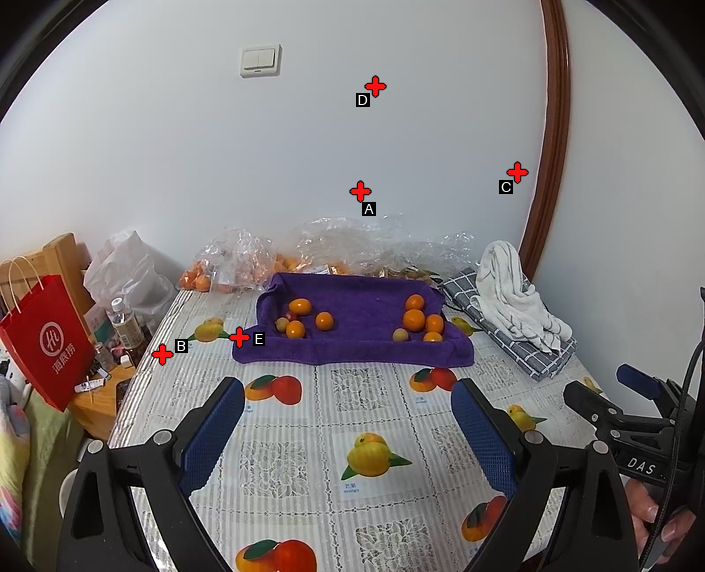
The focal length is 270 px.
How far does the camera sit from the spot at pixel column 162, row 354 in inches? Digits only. 14.8
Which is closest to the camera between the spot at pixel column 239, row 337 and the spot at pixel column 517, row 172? spot at pixel column 239, row 337
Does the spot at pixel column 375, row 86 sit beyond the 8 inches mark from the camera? Yes
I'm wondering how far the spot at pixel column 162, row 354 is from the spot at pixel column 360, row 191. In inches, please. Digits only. 21.2
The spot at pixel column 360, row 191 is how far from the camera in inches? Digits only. 23.5
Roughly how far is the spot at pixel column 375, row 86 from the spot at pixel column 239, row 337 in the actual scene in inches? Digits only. 23.2
